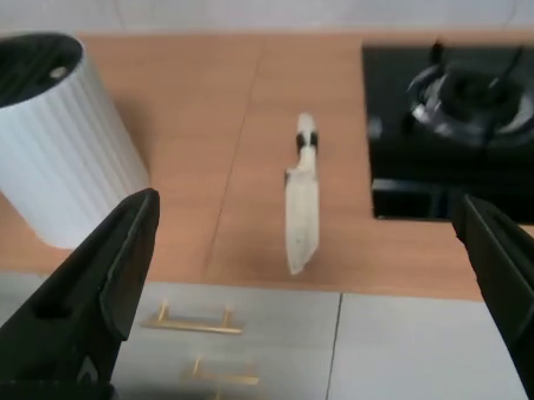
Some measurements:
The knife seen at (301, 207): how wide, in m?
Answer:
0.042 metres.
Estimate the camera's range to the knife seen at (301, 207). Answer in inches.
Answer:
18.9 inches.
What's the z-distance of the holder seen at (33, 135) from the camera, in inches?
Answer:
13.5 inches.
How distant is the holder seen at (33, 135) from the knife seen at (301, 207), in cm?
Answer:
28.9 centimetres.
